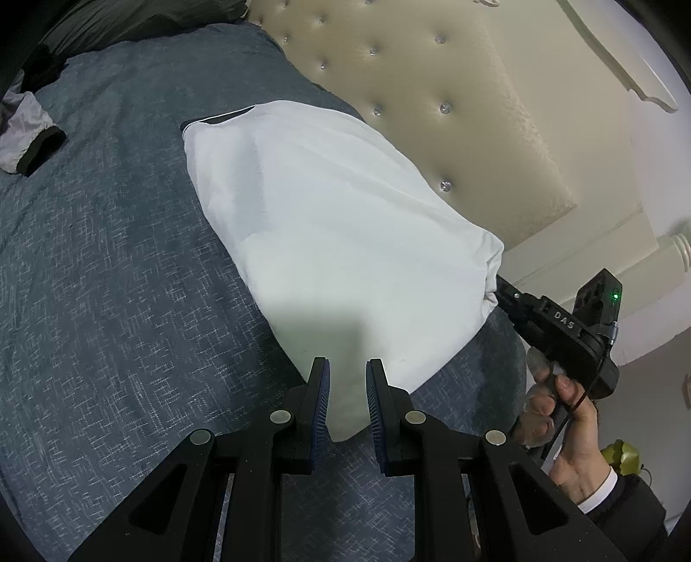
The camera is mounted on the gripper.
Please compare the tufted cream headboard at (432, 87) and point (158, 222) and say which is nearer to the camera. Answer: Point (158, 222) is closer to the camera.
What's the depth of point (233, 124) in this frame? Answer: Maybe 0.251 m.
